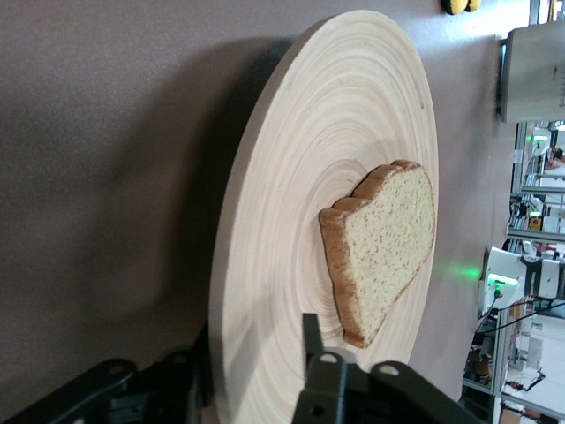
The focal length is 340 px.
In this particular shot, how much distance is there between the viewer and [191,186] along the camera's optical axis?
0.535 feet

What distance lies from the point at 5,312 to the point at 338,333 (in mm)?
210

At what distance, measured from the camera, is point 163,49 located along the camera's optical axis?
0.144 meters

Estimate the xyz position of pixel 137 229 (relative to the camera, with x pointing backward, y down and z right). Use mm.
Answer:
(-143, 6, -62)

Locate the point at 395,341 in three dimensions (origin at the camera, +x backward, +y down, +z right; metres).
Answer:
(-0.319, 0.118, 0.104)

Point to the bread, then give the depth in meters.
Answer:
(384, 248), 0.268 meters

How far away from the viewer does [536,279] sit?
101.8 cm

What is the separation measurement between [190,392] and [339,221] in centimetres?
14.9

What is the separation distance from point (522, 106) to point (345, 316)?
97.7 cm

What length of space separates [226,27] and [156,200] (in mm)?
93

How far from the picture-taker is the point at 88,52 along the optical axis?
122 millimetres

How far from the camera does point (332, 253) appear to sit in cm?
23.5

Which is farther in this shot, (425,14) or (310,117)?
(425,14)

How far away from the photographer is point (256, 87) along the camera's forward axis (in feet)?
0.629

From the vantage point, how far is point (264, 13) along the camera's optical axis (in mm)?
190

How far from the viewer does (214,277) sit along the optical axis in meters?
0.120

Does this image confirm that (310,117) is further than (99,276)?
Yes

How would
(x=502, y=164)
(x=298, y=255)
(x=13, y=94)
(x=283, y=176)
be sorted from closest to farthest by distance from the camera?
(x=13, y=94) < (x=283, y=176) < (x=298, y=255) < (x=502, y=164)

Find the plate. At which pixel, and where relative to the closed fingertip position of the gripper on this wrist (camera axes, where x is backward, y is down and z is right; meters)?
[291, 177], offset (-0.020, -0.083, 0.014)
